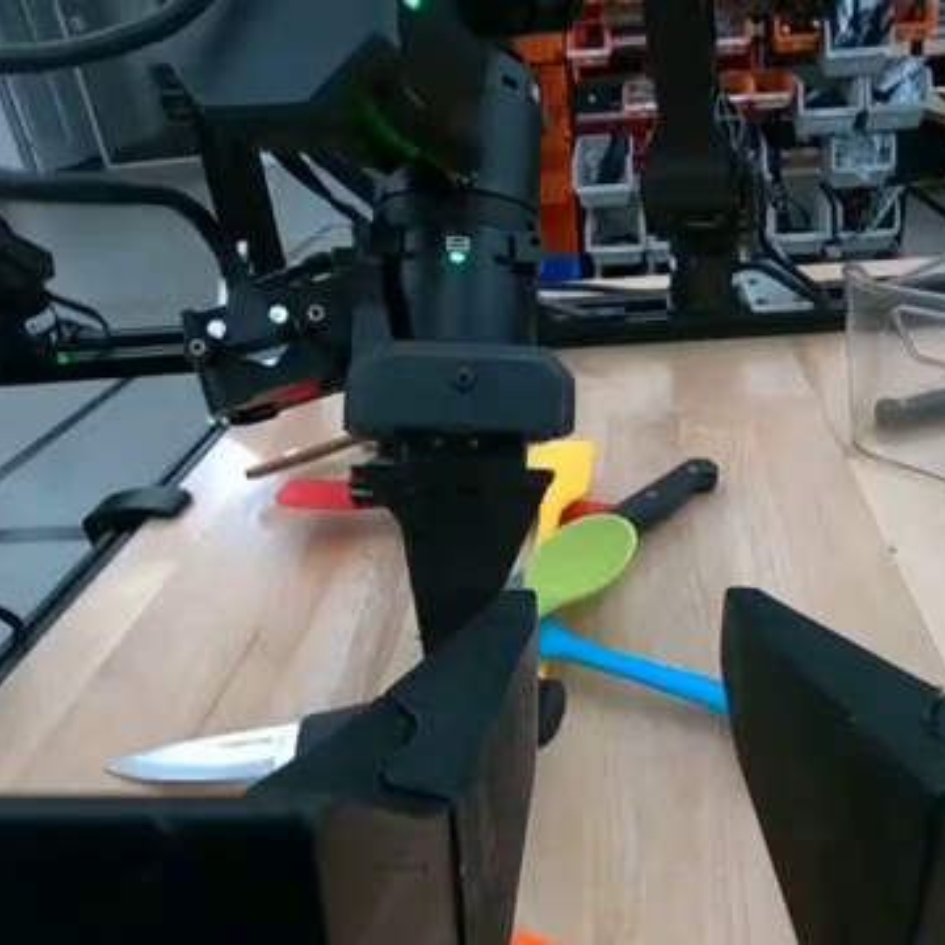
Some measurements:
How far is the blue handle located at x=560, y=647 from the end effector fingertips in centimetres?
=> Approximately 25.0 centimetres.
How far is the knife located at x=240, y=757 from the end effector fingertips in centimetres?
=> Approximately 26.3 centimetres.
How far is the green spoon located at x=578, y=563 from the end effector fingertips in centimetres?
=> Approximately 27.4 centimetres.
